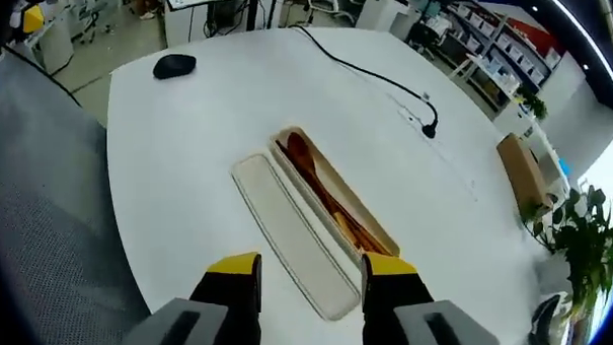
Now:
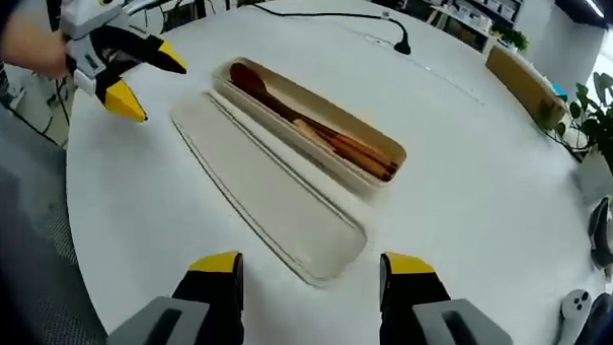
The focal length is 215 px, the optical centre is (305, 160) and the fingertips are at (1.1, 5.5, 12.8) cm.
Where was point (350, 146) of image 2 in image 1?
[365, 238]
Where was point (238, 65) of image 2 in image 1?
[295, 136]
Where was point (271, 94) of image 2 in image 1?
[319, 179]
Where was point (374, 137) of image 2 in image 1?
[383, 236]
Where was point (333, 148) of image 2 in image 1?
[355, 238]
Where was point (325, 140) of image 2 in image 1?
[351, 231]
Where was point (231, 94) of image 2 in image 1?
[287, 167]
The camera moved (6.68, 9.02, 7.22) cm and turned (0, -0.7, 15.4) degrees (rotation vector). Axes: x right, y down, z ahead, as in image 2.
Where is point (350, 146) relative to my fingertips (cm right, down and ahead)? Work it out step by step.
Same point in image 1: (365, 238)
Lens distortion: too large to triangulate
Depth by eye ≈ 18.4 cm
Right of the camera = (x - centre x) * depth / focal length = (350 - 305) * 18.4 / 215 = 3.9 cm
Down from the camera = (y - centre y) * depth / focal length = (146 - 160) * 18.4 / 215 = -1.2 cm
Offset = (right, down, depth) - fingertips = (3.9, -1.2, 18.4) - (1.1, 5.5, 12.8) = (2.8, -6.7, 5.6) cm
Is that point where the fingertips would close? no
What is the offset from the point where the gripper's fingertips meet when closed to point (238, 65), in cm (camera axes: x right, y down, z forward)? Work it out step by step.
Same point in image 1: (295, 136)
Lens distortion: too large to triangulate
Depth by eye ≈ 24.7 cm
Right of the camera ≈ -8.6 cm
Down from the camera ≈ -12.2 cm
Offset = (right, down, depth) - fingertips = (-8.6, -12.2, 24.7) - (1.1, 5.5, 12.8) = (-9.7, -17.7, 11.9) cm
Is that point where the fingertips would close? no
